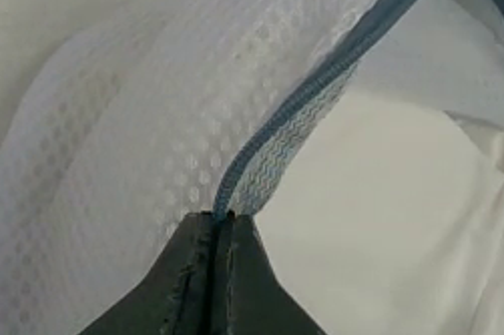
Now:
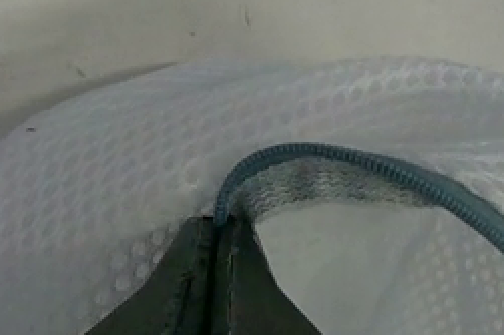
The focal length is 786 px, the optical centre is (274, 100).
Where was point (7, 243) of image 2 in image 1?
out of view
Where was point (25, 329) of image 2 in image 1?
out of view
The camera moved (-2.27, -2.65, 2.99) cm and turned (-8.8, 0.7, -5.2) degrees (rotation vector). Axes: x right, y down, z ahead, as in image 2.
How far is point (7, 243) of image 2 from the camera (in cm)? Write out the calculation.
Same point in image 1: out of view, so can't triangulate
Estimated depth ≈ 15.8 cm
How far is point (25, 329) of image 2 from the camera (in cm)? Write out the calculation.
Same point in image 1: out of view, so can't triangulate
Estimated depth ≈ 15.5 cm
